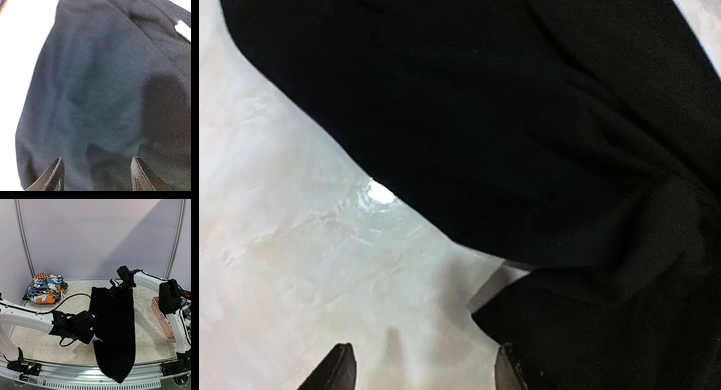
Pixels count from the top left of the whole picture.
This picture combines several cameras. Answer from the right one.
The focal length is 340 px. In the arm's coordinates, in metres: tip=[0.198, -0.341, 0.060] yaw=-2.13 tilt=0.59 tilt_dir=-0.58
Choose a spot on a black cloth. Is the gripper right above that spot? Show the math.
Black cloth: pixel (527, 124)
Where the gripper would land: (423, 318)
Error right in the image ≈ 0.051 m
Error up in the image ≈ 0.094 m
Image right, in the arm's axes = (cos(yaw), sin(yaw)) = (cos(-2.13), sin(-2.13)) = (-0.531, -0.848)
Image up, in the arm's axes = (-sin(yaw), cos(yaw)) = (0.848, -0.531)
Move = error right * image right + error up * image up = 0.051 * (-0.531, -0.848) + 0.094 * (0.848, -0.531) = (0.053, -0.093) m
Target = tip + move = (0.198, -0.341) + (0.053, -0.093) = (0.251, -0.434) m
Length of the move = sqrt(0.053^2 + (-0.093)^2) = 0.107 m
Lined up (within 0.02 m)? 0.107 >= 0.02, so no
